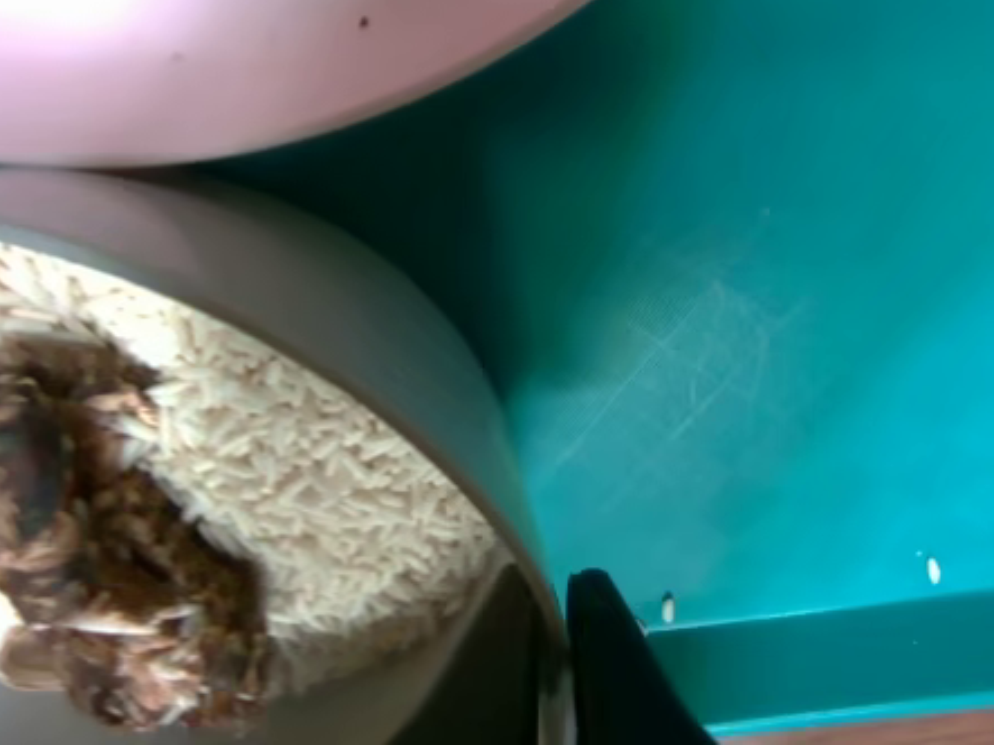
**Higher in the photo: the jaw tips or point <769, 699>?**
The jaw tips are higher in the photo.

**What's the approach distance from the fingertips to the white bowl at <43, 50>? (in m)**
0.013 meters forward.

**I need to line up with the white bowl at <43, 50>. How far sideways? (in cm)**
Roughly 5.5 centimeters to the left for the white bowl at <43, 50>.

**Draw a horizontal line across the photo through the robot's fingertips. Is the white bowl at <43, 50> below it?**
No.

